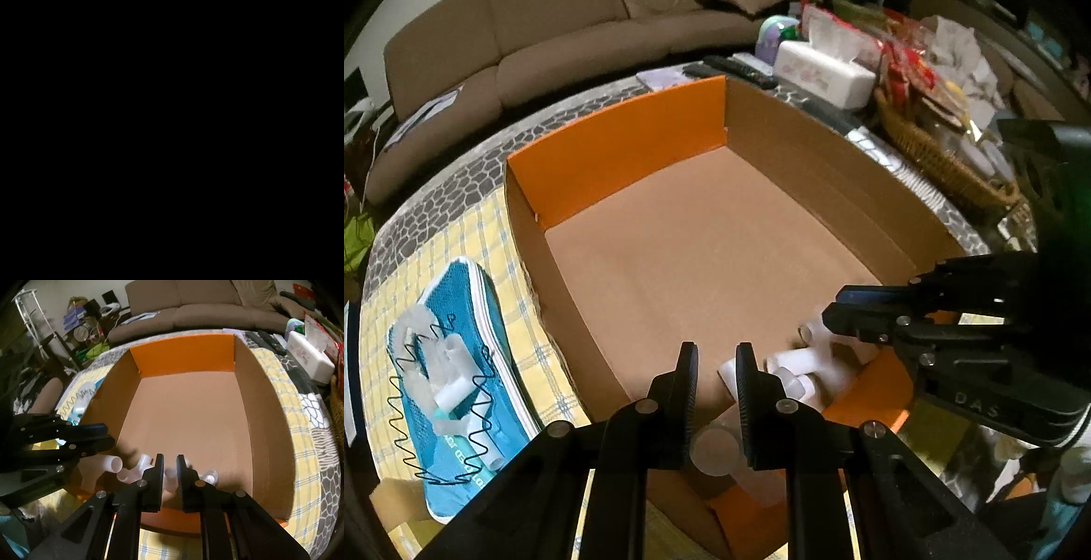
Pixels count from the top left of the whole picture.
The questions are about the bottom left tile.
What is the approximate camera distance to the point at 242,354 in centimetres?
18.8

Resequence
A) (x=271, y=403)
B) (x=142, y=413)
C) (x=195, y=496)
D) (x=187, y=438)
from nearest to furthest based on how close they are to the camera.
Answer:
(x=195, y=496) → (x=271, y=403) → (x=187, y=438) → (x=142, y=413)

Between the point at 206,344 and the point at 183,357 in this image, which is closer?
the point at 206,344

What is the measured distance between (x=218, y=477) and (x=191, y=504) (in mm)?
114

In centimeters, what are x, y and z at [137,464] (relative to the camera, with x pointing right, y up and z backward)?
(-4.7, -6.3, -19.0)

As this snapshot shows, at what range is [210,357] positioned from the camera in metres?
0.250

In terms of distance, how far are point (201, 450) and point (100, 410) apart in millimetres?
173

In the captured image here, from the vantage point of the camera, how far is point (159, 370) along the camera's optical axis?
0.299 m

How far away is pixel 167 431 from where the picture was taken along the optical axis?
224 mm

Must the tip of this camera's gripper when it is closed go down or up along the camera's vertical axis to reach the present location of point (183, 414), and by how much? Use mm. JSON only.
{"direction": "up", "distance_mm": 52}

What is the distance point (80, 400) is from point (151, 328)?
2.686ft

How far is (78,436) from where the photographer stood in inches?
4.84

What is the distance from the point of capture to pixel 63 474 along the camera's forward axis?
7.3 cm

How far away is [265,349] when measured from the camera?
0.276 meters

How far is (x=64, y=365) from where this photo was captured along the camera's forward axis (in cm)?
103.9

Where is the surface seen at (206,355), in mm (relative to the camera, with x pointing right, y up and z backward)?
(79, 144, -248)

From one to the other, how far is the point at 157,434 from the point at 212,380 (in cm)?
16.2

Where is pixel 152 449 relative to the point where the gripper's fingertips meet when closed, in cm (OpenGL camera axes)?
(-2.7, -0.6, -8.4)

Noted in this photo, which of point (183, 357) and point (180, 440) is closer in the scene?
point (180, 440)

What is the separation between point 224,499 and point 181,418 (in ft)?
0.570

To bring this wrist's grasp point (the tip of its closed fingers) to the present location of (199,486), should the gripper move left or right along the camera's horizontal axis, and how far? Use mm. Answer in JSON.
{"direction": "right", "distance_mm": 19}

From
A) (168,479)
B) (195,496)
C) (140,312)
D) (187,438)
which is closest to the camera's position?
(195,496)

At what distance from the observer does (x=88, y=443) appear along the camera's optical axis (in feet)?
0.369

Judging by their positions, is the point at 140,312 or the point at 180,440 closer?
the point at 180,440

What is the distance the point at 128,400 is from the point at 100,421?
9.2 cm

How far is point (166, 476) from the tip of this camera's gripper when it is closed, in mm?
52

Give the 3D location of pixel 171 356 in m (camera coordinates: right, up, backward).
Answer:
(0.006, 0.145, -0.265)
